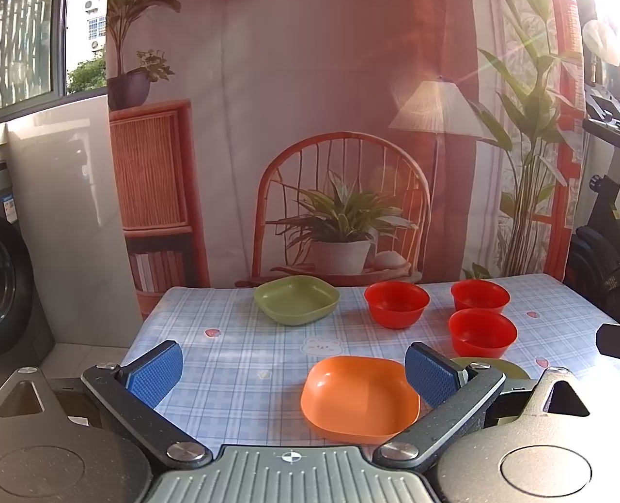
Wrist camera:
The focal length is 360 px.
What depth does the camera see the spot at [526, 231] at in centimeters? Round it.
82 centimetres
Depth reading at the spot at [584, 174] in centimeters? Round it.
82 centimetres
Depth-wise, the spot at [372, 199] or the spot at [32, 24]: which comes first?
the spot at [372, 199]
